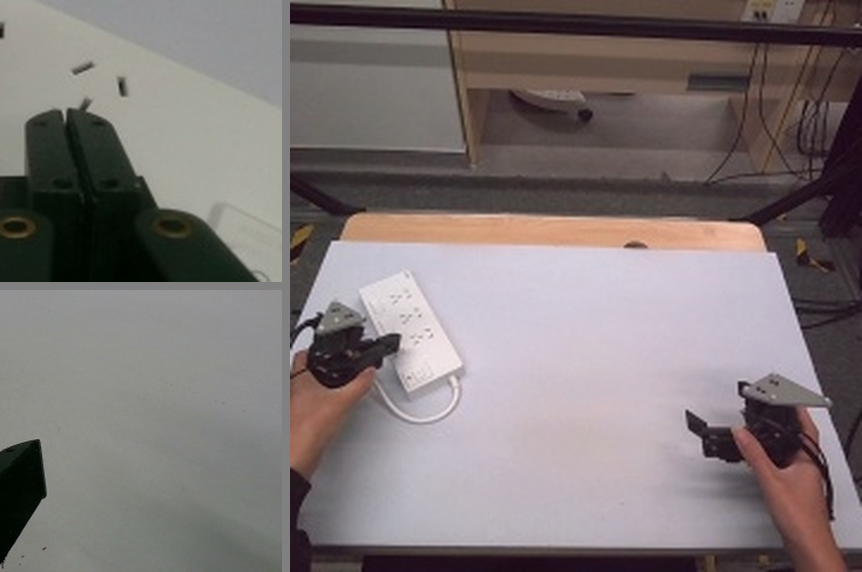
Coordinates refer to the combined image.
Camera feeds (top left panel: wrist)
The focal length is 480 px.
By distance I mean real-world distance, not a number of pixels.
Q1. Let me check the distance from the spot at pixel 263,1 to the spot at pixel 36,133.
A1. approx. 17.0 cm

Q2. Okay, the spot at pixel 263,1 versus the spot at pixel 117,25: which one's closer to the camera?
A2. the spot at pixel 117,25

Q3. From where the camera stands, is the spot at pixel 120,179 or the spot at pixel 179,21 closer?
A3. the spot at pixel 120,179

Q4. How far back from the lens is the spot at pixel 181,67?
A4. approx. 16.2 cm

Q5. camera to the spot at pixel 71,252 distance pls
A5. approx. 8.1 cm

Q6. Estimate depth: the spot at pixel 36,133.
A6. approx. 9.5 cm

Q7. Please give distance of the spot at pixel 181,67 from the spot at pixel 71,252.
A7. approx. 9.5 cm

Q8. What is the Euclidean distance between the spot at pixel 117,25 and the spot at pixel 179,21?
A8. approx. 2.8 cm

